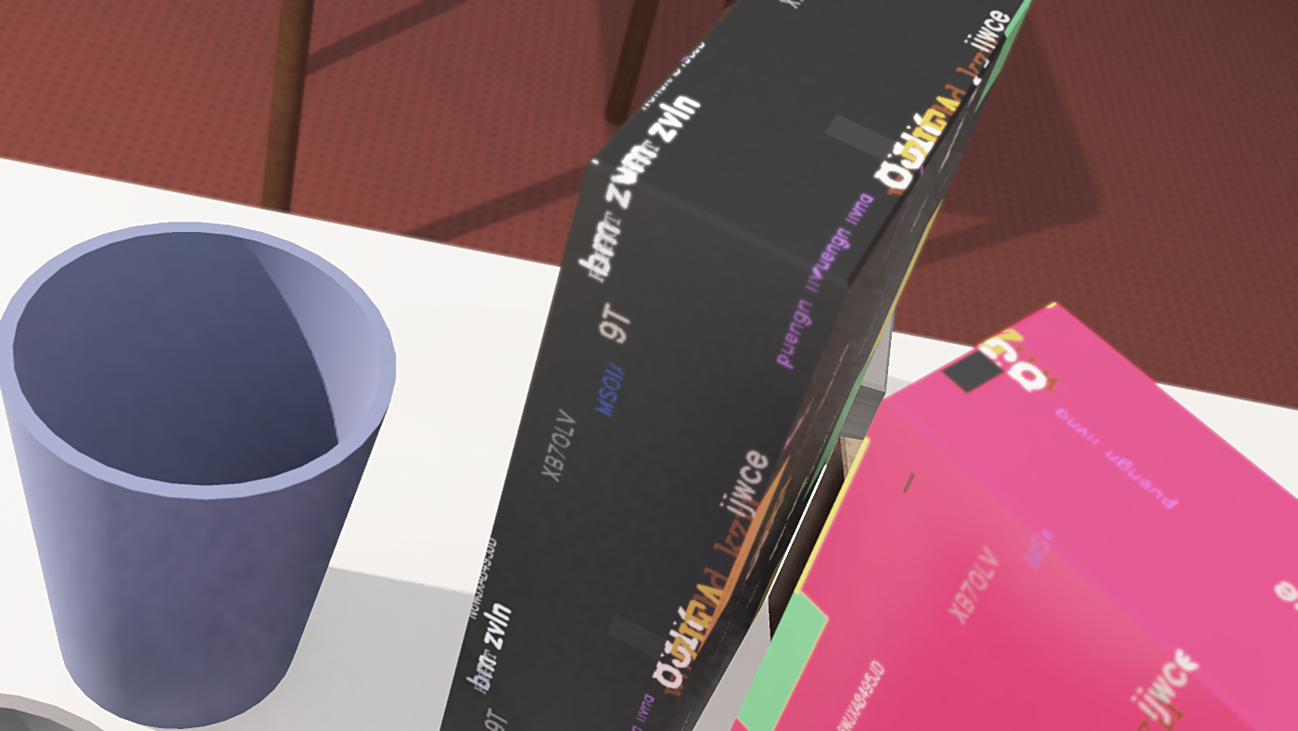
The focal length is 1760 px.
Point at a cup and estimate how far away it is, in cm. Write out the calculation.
Position in the image: (190, 405)
Endpoints: (163, 222), (271, 691)
Size in the image = sqrt((271 - 163)^2 + (691 - 222)^2) = 481 px
Actual size: about 10.0 cm
Depth = focal length * actual size / size in the image = 1760 * 10.0 / 481 = 36.6 cm
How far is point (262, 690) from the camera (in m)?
0.36
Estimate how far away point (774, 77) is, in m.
0.26
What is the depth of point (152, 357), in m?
0.36
